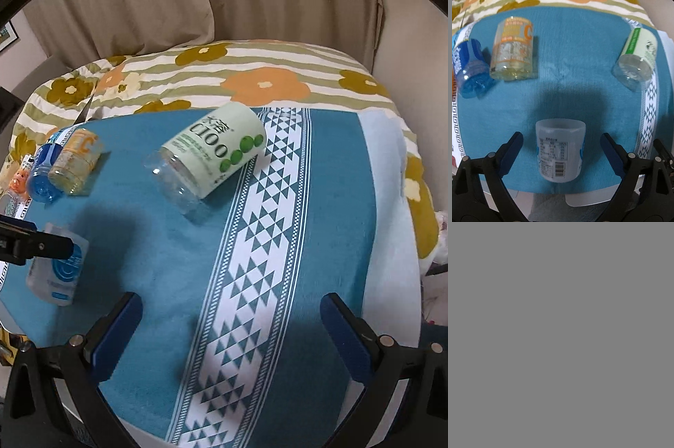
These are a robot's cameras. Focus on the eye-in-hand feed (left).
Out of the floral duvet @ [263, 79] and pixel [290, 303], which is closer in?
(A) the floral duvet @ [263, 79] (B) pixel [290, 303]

B

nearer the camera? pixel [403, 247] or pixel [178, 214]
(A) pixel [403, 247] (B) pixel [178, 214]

A

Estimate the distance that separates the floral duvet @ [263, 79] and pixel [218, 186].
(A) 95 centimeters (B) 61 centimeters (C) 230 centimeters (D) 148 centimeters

B

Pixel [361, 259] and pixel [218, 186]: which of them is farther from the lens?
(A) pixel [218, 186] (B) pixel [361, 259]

A

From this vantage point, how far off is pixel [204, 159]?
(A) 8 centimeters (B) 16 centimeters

B

